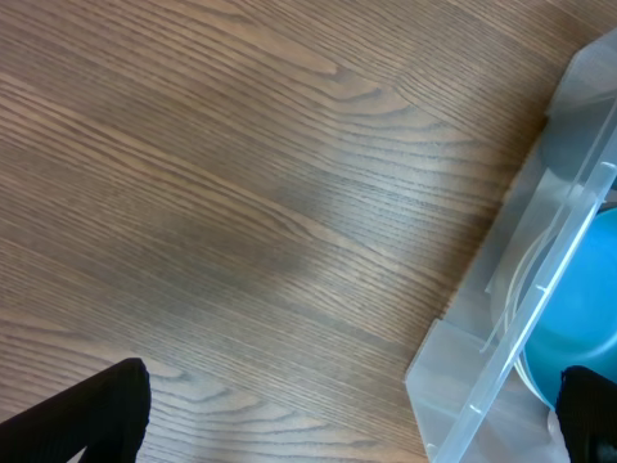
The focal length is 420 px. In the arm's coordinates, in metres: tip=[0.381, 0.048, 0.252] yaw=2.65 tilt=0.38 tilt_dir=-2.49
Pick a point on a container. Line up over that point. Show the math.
Container: pixel (480, 413)
Spot straight below the gripper: (306, 239)
Error right in the image ≈ 0.094 m
Error up in the image ≈ -0.086 m
Image right, in the arm's axes = (cos(yaw), sin(yaw)) = (cos(2.65), sin(2.65)) = (-0.882, 0.472)
Image up, in the arm's axes = (-sin(yaw), cos(yaw)) = (-0.472, -0.882)
Move = error right × image right + error up × image up = 0.094 × (-0.882, 0.472) + (-0.086) × (-0.472, -0.882) = (-0.042, 0.120) m
New position = tip + move = (0.381, 0.048) + (-0.042, 0.120) = (0.339, 0.168) m
Distance to move = √((-0.042)² + 0.120²) = 0.127 m
Lined up before the move (within 0.02 m)? 0.127 ≥ 0.02, so no
